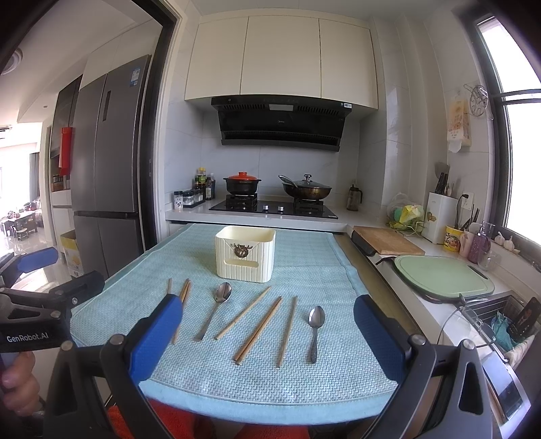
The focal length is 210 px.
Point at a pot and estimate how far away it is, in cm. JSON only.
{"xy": [305, 189], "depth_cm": 120.5}
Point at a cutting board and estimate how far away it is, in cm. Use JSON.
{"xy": [385, 241], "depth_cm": 73.3}
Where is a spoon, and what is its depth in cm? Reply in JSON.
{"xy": [222, 293], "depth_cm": 49.9}
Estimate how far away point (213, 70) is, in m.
1.028
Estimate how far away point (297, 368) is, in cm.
30.5
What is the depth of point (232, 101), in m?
1.110
